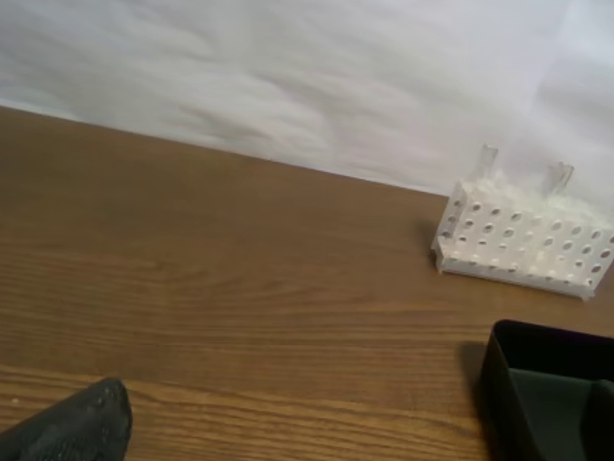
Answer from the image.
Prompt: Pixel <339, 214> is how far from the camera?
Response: Roughly 54.0 centimeters.

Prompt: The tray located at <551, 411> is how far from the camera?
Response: Roughly 32.7 centimeters.

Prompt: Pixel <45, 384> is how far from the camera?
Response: Roughly 28.8 centimeters.

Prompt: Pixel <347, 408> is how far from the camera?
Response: Roughly 30.8 centimeters.

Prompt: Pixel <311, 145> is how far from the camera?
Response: Roughly 62.3 centimeters.

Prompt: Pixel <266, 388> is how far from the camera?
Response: Roughly 31.2 centimeters.

